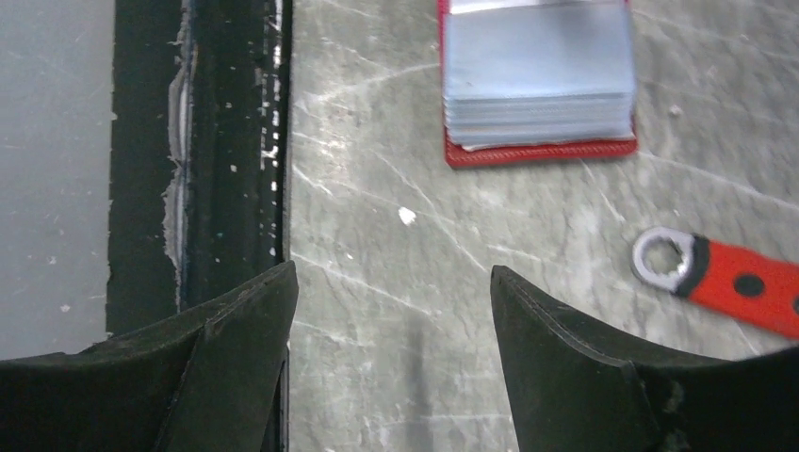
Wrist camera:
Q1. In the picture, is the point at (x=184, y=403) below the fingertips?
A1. Yes.

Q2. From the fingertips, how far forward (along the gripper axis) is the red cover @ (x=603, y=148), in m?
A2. 0.092 m.

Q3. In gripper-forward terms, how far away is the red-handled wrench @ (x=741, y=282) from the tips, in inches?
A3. 1.0 in.

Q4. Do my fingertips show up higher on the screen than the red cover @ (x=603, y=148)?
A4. No.

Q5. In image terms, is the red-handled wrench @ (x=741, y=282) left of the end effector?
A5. No.

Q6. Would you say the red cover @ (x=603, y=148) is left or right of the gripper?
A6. Right.

